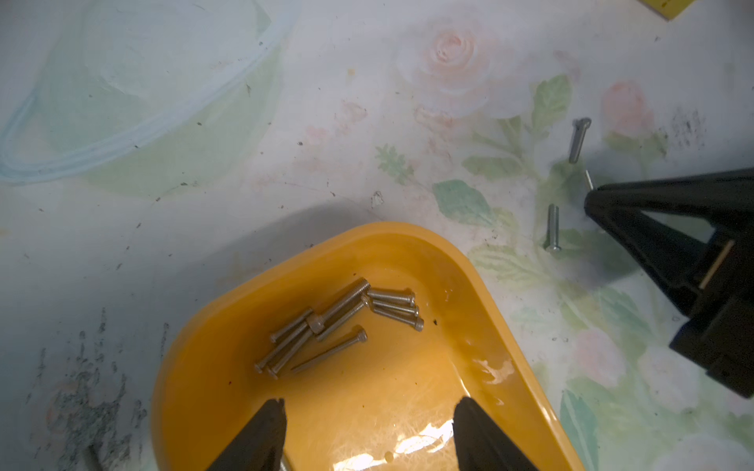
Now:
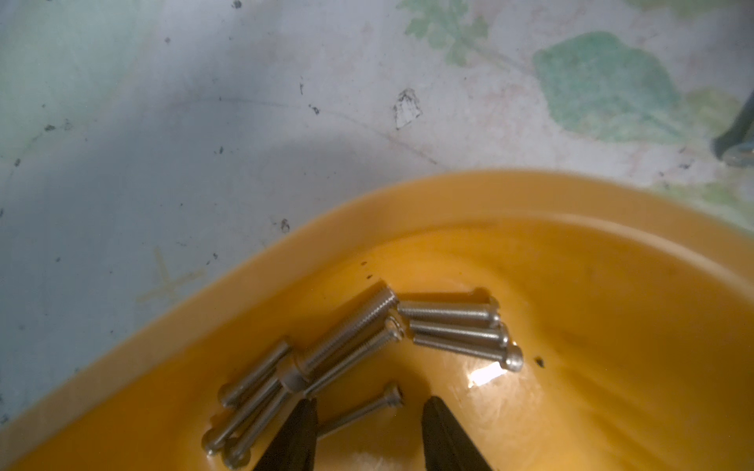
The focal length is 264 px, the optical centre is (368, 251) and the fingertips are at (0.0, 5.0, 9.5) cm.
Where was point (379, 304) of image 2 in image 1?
[361, 288]
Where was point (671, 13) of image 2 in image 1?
[485, 177]
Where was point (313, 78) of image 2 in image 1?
[334, 180]
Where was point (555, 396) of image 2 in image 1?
[441, 337]
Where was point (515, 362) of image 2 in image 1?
[420, 325]
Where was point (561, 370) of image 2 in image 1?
[444, 325]
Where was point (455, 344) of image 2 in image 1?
[393, 314]
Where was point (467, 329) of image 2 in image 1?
[399, 306]
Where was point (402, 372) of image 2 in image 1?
[368, 327]
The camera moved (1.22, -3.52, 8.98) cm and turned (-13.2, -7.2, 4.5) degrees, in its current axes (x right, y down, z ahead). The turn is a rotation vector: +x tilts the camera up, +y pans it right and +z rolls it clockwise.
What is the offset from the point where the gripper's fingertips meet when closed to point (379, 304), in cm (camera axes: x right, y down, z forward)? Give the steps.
Same point in image 1: (361, 288)
Lens distortion: small
With the camera's turn undone = (361, 288) rotated by (13.2, 7.2, -4.5) degrees = (395, 226)
Parallax in y = 226 - 304 = -78 px
Pixels from centre = 226 - 251 = -25 px
Depth = (focal length * move down - pixels from centre * move ahead) / parallax = (264 * (-3.52) - (-25) * 8.98) / (-78) = (-929.28 - (-224.5)) / (-78) = -704.78 / (-78) = 9.0 cm
Right of the camera = (x - centre x) * depth / focal length = (379 - 368) * 9.0 / 264 = 0.4 cm
Down from the camera = (y - centre y) * depth / focal length = (304 - 251) * 9.0 / 264 = 1.8 cm
From the fingertips = (right, down, depth) - fingertips = (0.4, 1.8, 9.0) - (0.0, 5.0, 9.5) = (0.4, -3.2, -0.5) cm
Between the fingers? no
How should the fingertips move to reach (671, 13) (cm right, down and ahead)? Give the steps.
Same point in image 1: (485, 177)
Lens distortion: small
With the camera's turn undone = (485, 177) rotated by (13.2, 7.2, -4.5) degrees = (533, 85)
Parallax in x = 533 - 671 = -138 px
Pixels from centre = 533 - 368 = 165 px
Depth = (focal length * move right - pixels from centre * move ahead) / parallax = (264 * 1.22 - 165 * 8.98) / (-138) = (322.08 - 1481.7) / (-138) = -1159.62 / (-138) = 8.4 cm
Right of the camera ≈ 9.6 cm
Down from the camera ≈ -7.1 cm
From the fingertips = (right, down, depth) - fingertips = (9.6, -7.1, 8.4) - (0.0, 5.0, 9.5) = (9.6, -12.1, -1.1) cm
Between the fingers? no
